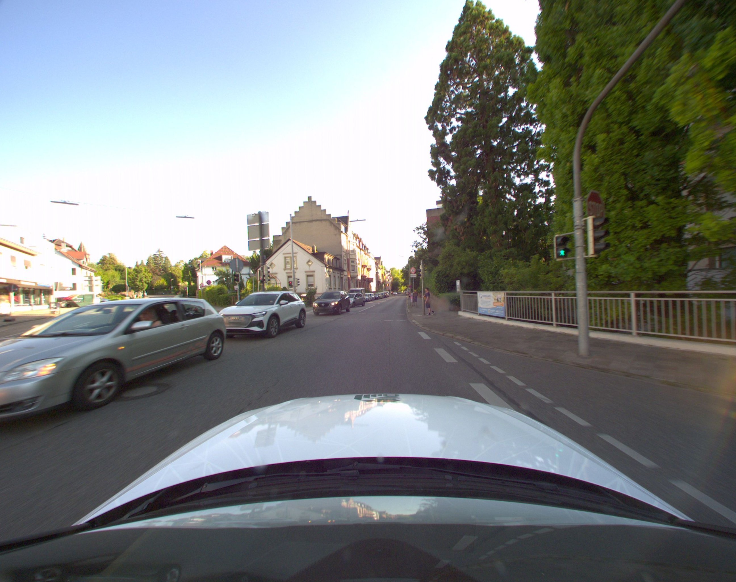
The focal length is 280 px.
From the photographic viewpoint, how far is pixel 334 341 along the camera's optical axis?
851 centimetres

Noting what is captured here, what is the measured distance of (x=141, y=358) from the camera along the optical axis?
4335 millimetres

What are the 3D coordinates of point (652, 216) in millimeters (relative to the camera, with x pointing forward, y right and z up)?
(6722, 6809, 1761)

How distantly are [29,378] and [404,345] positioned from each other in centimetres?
679

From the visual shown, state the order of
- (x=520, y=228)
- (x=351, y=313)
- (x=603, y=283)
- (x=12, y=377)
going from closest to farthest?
(x=12, y=377), (x=603, y=283), (x=351, y=313), (x=520, y=228)

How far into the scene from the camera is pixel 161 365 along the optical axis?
484 centimetres

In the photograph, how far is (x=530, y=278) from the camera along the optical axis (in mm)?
12810

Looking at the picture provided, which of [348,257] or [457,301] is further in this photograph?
[348,257]

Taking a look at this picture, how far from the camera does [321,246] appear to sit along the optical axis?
53789 millimetres

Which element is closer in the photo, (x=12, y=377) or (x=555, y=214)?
(x=12, y=377)

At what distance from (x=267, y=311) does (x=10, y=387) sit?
6.21 metres

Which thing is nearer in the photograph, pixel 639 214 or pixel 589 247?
pixel 589 247

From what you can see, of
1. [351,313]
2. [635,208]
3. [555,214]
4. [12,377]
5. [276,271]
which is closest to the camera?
[12,377]

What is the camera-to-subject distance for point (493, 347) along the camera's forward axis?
764cm

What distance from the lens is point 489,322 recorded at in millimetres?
11494

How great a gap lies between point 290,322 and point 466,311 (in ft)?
30.0

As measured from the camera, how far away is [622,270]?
7.00 m

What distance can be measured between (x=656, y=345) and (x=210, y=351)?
410 inches

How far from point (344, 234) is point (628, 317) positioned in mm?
49844

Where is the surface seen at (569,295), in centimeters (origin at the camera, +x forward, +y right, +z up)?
(987, 704, -21)

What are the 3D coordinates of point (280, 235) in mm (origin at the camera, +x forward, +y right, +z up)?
(54964, -18505, 10638)

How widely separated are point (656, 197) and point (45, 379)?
13247 millimetres

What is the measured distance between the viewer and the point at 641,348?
648 cm
